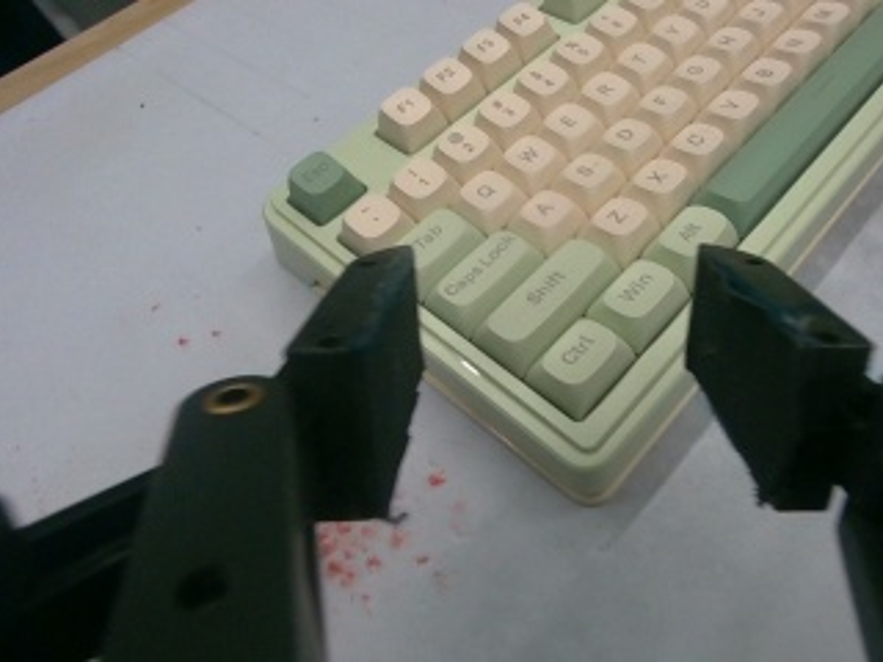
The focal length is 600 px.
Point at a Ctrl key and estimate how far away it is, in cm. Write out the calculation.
Pixel: (586, 359)
Endpoints: (552, 399), (610, 332)
Span in the image = sqrt((610 - 552)**2 + (399 - 332)**2) = 89 px
Physical span ~ 2.1 cm
Depth = focal length * physical span / span in the image = 600 * 2.1 / 89 = 14.2 cm
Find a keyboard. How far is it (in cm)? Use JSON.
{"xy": [633, 131], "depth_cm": 18.3}
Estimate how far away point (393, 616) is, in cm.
14.5
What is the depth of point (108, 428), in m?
0.190
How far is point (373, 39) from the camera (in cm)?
29.9
